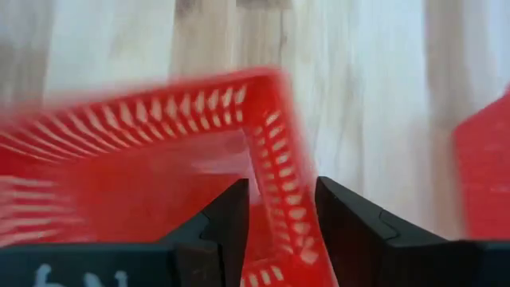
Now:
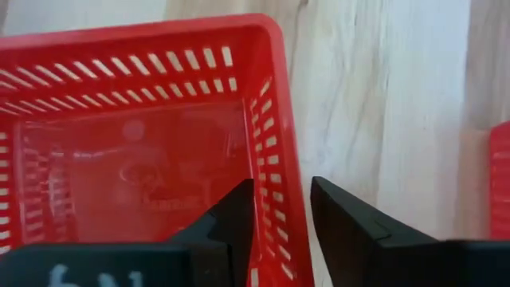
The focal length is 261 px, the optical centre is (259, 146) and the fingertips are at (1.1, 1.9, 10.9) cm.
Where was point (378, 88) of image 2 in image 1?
[355, 103]
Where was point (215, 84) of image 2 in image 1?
[225, 118]
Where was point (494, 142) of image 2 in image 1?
[457, 138]
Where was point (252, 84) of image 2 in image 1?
[256, 115]
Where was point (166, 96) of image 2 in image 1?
[185, 131]
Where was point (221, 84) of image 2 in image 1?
[229, 117]
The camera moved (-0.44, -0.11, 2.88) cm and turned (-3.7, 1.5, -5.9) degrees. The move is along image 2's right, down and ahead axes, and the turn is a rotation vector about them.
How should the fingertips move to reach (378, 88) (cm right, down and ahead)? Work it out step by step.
Match in image 1: (355, 103)
Lens distortion: small
With the camera's turn undone = (355, 103) rotated by (3.7, -1.5, 5.9) degrees = (353, 96)
Disparity in x = 353 − 378 = -25 px
Pixels from centre = 353 − 259 = 94 px
Depth = (focal length × move right − pixels from centre × move ahead) / disparity = (261 × (-0.44) − 94 × 2.88) / (-25) = (-114.84 − 270.72) / (-25) = -385.56 / (-25) = 15.4 cm
Right of the camera = (x − centre x) × depth / focal length = (378 − 259) × 15.4 / 261 = 7.0 cm
Down from the camera = (y − centre y) × depth / focal length = (88 − 146) × 15.4 / 261 = -3.4 cm
From the fingertips = (right, down, depth) − fingertips = (7.0, -3.4, 15.4) − (1.1, 1.9, 10.9) = (5.9, -5.3, 4.5) cm
If I closed now, would that point be between the fingertips? no
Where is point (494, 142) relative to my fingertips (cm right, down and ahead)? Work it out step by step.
Match in image 1: (457, 138)
Lens distortion: small
With the camera's turn undone = (457, 138) rotated by (3.7, -1.5, 5.9) degrees = (447, 141)
Disparity in x = 447 − 494 = -47 px
Pixels from centre = 447 − 259 = 188 px
Depth = (focal length × move right − pixels from centre × move ahead) / disparity = (261 × (-0.44) − 188 × 2.88) / (-47) = (-114.84 − 541.44) / (-47) = -656.28 / (-47) = 14.0 cm
Right of the camera ≈ 12.8 cm
Down from the camera ≈ -0.3 cm
From the fingertips = (right, down, depth) − fingertips = (12.8, -0.3, 14.0) − (1.1, 1.9, 10.9) = (11.7, -2.2, 3.1) cm
If I closed now, would that point be between the fingertips? no
